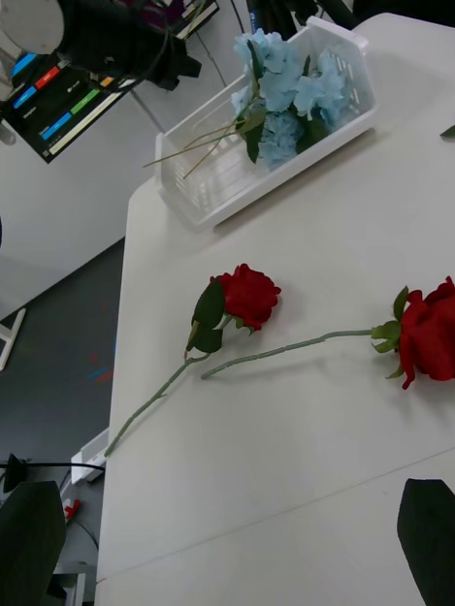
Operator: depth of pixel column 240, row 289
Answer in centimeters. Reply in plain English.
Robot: Pixel column 240, row 289 is at a depth of 44.8 cm.
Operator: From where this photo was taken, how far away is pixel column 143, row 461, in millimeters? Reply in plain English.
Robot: Pixel column 143, row 461 lies at roughly 451 mm from the camera.
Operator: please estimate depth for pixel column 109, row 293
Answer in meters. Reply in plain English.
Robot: In camera coordinates, pixel column 109, row 293 has a depth of 2.430 m.
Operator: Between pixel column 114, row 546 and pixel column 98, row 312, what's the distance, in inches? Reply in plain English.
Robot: From pixel column 114, row 546 to pixel column 98, row 312 it is 81.8 in.
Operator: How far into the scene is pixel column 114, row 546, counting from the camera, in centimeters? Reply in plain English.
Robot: The camera is separated from pixel column 114, row 546 by 40.2 cm.
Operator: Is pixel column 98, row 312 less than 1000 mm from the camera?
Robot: No.
